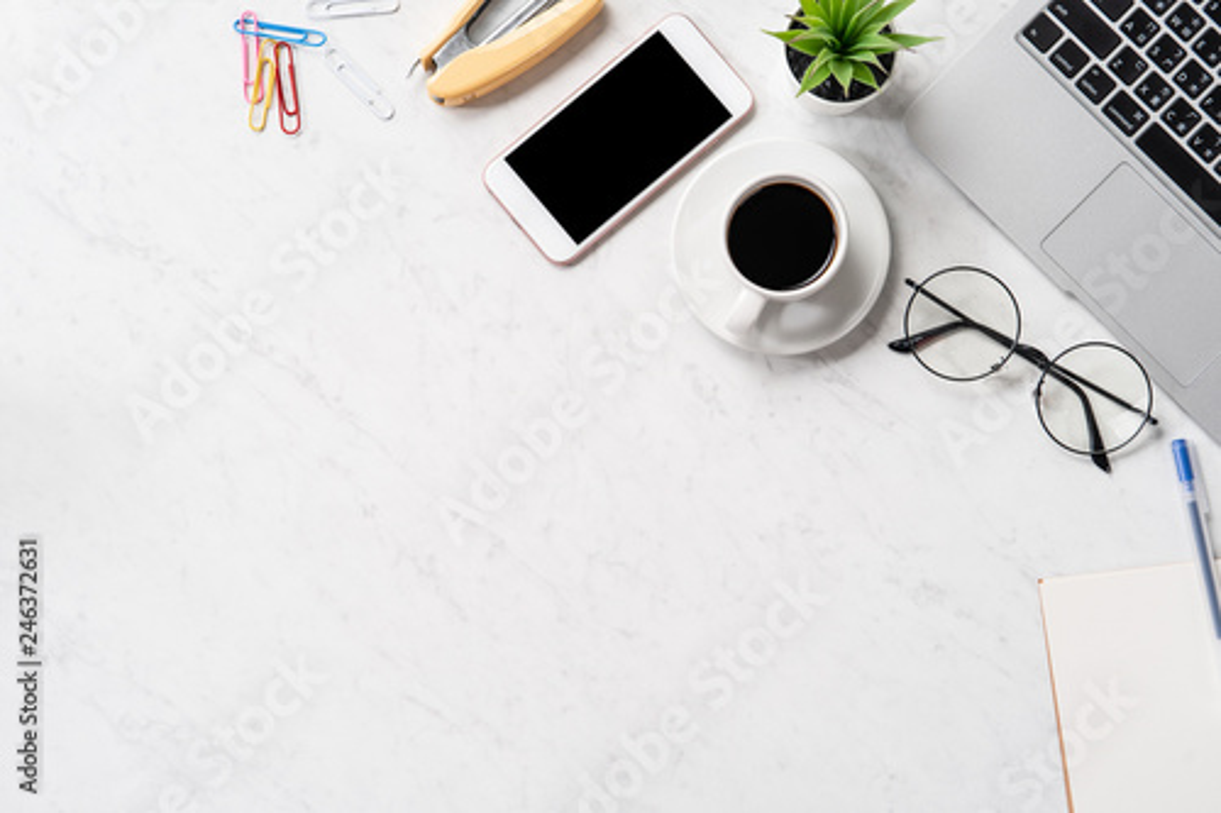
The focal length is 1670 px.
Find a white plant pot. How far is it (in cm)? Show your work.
Pixel: (836, 106)
Opposite edges: (789, 93), (892, 84)
Size in the image = √((892 − 789)² + (93 − 84)²) = 103 px
Actual size ≈ 5.5 cm
Depth = focal length × actual size / size in the image = 1670 × 5.5 / 103 = 89.2 cm
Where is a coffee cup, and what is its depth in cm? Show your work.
Pixel: (782, 245)
Opposite edges: (733, 333), (816, 181)
Size in the image = √((816 − 733)² + (333 − 181)²) = 173 px
Actual size ≈ 8.9 cm
Depth = focal length × actual size / size in the image = 1670 × 8.9 / 173 = 85.9 cm
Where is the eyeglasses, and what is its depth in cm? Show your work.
Pixel: (1065, 382)
Opposite edges: (907, 281), (1144, 428)
Size in the image = √((1144 − 907)² + (428 − 281)²) = 279 px
Actual size ≈ 15.0 cm
Depth = focal length × actual size / size in the image = 1670 × 15.0 / 279 = 89.8 cm
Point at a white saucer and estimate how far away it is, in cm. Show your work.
Pixel: (724, 281)
Opposite edges: (682, 201), (877, 296)
Size in the image = √((877 − 682)² + (296 − 201)²) = 217 px
Actual size ≈ 11.6 cm
Depth = focal length × actual size / size in the image = 1670 × 11.6 / 217 = 89.3 cm
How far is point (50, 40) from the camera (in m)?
0.93
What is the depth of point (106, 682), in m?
0.93
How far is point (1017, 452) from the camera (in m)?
0.90
